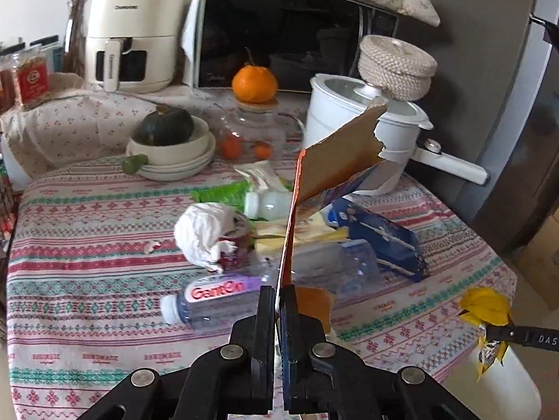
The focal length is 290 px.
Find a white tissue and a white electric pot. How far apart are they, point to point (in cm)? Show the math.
White tissue: at (199, 228), depth ≈ 28.0 cm
White electric pot: at (339, 100), depth ≈ 42.5 cm
Offset across the image ≈ 26.8 cm
Depth offset = 42.5 - 28.0 = 14.5 cm
Straight-line distance = √(offset across the image² + depth offset²) = √(26.8² + 14.5²) = 30.5 cm
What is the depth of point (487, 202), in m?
0.556
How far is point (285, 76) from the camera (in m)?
0.565
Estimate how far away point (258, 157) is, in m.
0.556
